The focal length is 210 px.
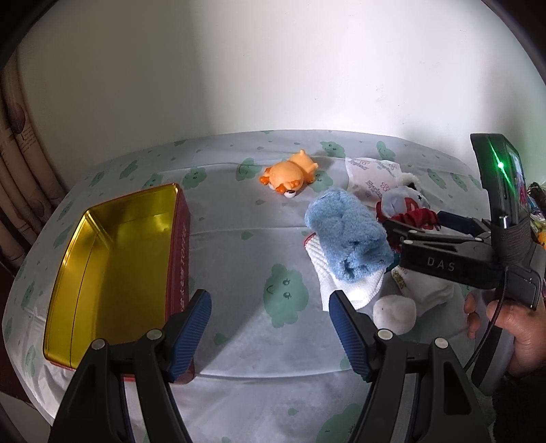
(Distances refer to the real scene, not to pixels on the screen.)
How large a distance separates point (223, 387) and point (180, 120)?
1.676ft

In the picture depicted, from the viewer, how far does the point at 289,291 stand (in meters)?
0.203

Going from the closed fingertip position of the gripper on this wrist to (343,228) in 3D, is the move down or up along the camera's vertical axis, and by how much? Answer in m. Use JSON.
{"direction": "up", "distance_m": 0.041}

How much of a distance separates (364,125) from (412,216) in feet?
1.106

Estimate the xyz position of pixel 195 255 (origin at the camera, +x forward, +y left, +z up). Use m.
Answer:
(0.238, 0.087, -0.023)

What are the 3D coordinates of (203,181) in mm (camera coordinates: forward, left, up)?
(335, 110, 91)

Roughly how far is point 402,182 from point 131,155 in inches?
23.88

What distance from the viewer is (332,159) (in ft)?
1.168

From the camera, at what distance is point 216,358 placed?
16.0 centimetres

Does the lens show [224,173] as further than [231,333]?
Yes

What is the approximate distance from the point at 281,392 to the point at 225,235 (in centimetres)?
18.6

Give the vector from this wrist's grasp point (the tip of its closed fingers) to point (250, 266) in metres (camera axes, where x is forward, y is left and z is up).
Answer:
(0.094, 0.020, 0.001)

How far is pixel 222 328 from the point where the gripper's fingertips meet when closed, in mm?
84

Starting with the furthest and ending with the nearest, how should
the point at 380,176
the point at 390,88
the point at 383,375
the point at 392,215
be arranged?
the point at 390,88
the point at 380,176
the point at 392,215
the point at 383,375

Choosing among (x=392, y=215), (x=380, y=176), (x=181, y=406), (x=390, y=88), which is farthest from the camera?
(x=390, y=88)

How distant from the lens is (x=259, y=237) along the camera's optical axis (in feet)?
0.821

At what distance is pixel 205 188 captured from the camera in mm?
322

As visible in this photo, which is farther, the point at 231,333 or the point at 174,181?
the point at 174,181

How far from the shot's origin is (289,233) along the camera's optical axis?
0.251 meters

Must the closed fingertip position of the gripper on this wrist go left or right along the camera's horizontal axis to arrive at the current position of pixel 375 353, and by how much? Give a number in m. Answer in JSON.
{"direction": "right", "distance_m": 0.041}

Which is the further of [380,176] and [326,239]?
[380,176]

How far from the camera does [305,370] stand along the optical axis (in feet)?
0.493

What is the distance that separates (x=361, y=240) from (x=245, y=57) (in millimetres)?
406

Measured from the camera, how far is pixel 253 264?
22.7 centimetres

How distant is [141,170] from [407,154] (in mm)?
601

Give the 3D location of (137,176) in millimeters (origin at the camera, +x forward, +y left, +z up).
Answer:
(375, 283, 126)

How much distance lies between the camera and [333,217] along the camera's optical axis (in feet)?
0.611
